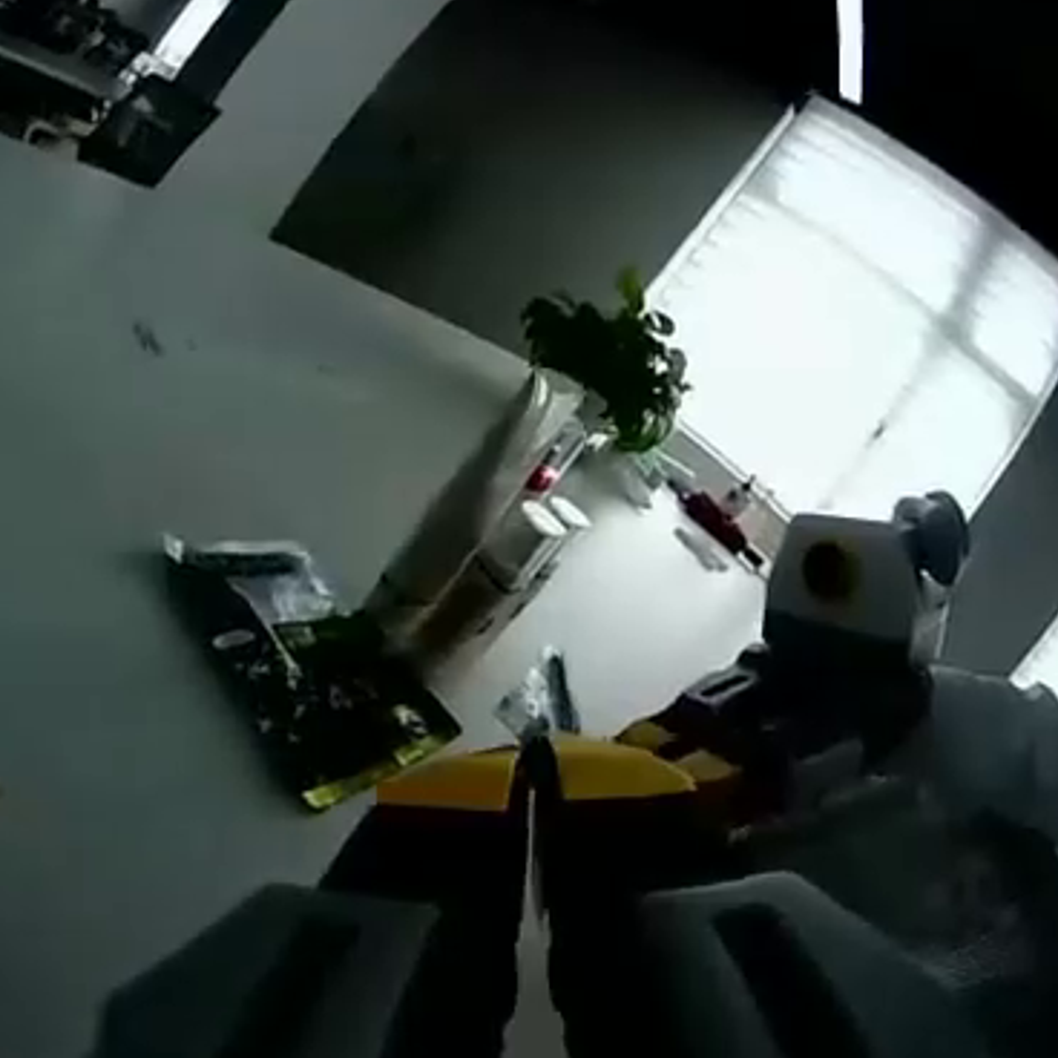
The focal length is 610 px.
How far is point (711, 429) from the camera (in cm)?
261.5
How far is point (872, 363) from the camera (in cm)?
233.9
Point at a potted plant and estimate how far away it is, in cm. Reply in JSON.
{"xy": [619, 352], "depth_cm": 114.4}
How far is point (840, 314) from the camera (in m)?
2.410
